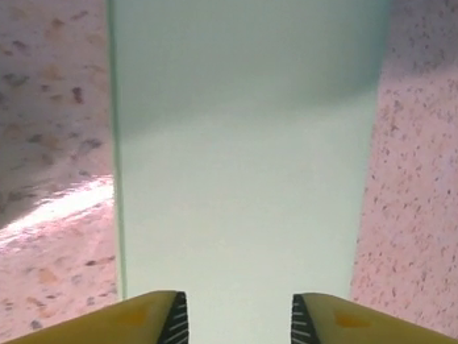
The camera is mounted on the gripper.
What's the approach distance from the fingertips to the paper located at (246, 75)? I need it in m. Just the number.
0.059

